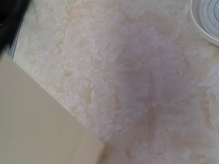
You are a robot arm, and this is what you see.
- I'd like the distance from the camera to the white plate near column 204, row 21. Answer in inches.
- 17.5in
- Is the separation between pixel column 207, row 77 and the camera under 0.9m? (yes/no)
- Yes
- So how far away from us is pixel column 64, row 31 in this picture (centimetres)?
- 55.1cm
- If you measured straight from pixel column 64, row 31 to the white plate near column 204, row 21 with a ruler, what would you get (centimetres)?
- 28.8cm
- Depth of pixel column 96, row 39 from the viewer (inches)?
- 20.1in
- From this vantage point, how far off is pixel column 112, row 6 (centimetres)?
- 54.6cm
